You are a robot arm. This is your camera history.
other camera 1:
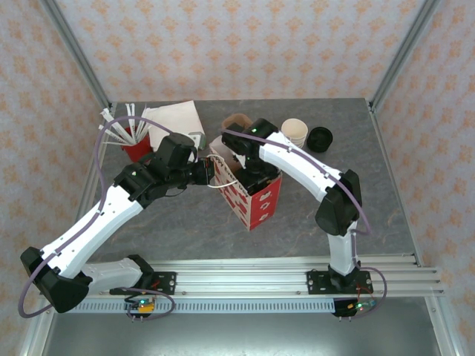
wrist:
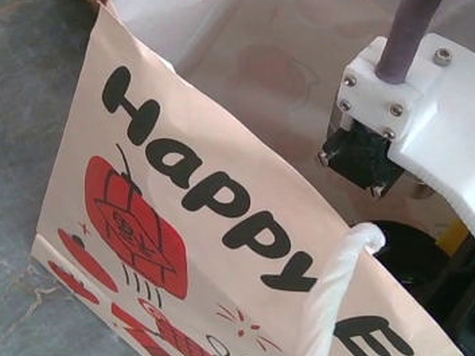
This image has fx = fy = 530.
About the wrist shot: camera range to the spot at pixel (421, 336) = 12.4 centimetres.
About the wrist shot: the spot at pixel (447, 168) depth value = 14.2 centimetres.
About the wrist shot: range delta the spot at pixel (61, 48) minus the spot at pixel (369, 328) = 24.5 centimetres.
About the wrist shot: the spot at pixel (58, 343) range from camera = 31.6 centimetres.
